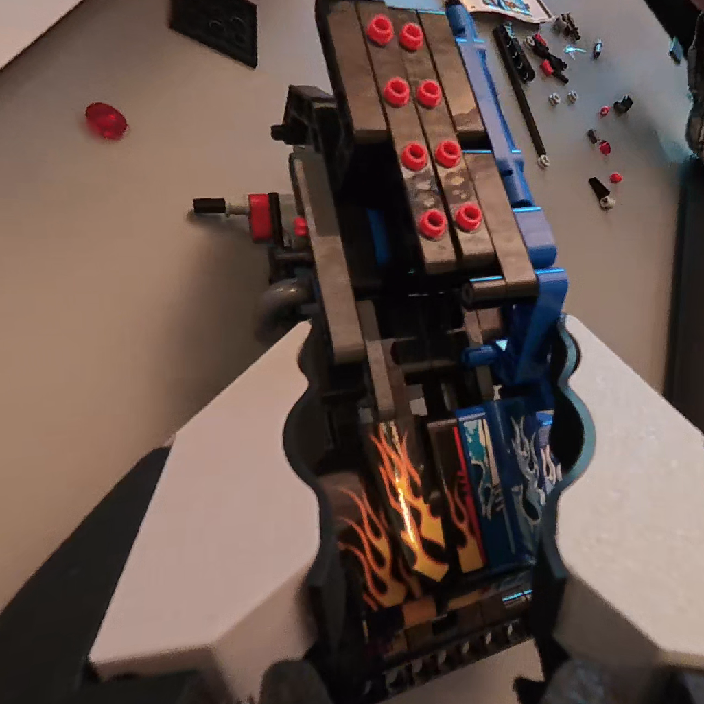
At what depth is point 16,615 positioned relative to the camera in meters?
0.07

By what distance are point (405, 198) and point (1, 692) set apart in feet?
0.33

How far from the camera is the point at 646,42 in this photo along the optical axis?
553mm

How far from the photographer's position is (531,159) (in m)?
0.33

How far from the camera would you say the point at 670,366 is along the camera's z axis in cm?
33.6

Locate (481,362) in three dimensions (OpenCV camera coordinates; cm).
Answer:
(3.2, 0.3, 13.1)

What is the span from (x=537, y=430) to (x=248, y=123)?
164mm

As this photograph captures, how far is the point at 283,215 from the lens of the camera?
0.19m

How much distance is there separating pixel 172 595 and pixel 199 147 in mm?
172

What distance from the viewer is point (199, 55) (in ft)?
0.73

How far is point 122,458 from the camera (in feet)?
0.51

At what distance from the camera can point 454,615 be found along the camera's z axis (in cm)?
12.2

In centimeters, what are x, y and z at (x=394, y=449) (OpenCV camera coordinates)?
(1.0, 2.1, 11.9)

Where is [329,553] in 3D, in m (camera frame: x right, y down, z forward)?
(-0.002, 0.027, 0.073)

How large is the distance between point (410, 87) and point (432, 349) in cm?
6.0

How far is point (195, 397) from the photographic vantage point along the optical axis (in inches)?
6.79
